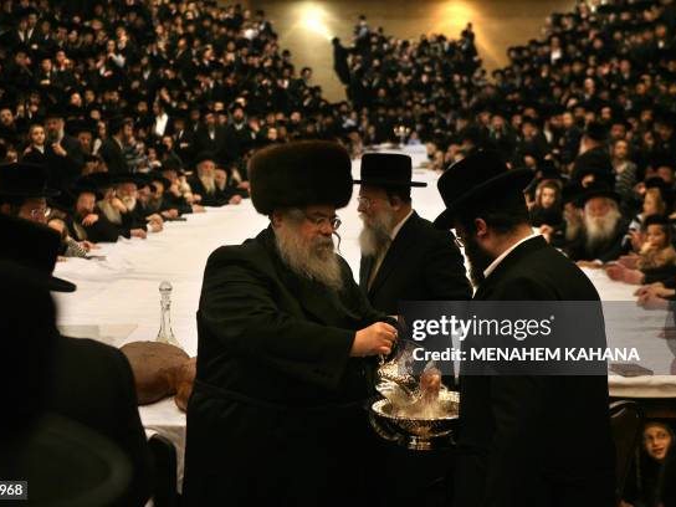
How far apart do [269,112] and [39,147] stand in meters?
11.5

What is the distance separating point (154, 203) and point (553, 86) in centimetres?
1324

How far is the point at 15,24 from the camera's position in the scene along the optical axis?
1737 centimetres

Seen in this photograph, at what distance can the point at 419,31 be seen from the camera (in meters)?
34.2

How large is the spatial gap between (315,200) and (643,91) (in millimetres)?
16910

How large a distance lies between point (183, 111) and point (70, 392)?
16485mm

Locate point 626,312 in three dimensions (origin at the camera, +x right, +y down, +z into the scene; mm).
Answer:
(2018, 412, 6679)

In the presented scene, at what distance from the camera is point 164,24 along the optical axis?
2391cm

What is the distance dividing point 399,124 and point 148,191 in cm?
1524

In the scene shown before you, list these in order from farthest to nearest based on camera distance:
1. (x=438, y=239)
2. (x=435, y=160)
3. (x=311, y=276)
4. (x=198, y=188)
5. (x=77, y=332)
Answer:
(x=435, y=160) > (x=198, y=188) > (x=77, y=332) > (x=438, y=239) > (x=311, y=276)

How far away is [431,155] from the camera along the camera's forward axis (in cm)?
2222

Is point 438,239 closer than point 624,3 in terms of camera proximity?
Yes

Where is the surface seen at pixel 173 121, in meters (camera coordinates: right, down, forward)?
(-3.16, -2.54, 18.27)

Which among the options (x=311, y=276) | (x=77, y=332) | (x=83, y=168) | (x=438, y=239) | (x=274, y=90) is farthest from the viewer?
(x=274, y=90)

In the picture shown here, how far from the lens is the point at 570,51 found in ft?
82.5

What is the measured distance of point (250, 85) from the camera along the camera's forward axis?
973 inches

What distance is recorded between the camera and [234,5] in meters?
32.1

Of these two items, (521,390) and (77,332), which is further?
(77,332)

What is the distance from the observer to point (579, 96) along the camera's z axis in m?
20.8

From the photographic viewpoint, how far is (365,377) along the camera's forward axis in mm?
2999

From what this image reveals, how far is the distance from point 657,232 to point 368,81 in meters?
21.3

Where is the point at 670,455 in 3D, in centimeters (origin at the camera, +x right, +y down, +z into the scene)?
(52, 32, 150)

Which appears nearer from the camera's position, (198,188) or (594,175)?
(594,175)
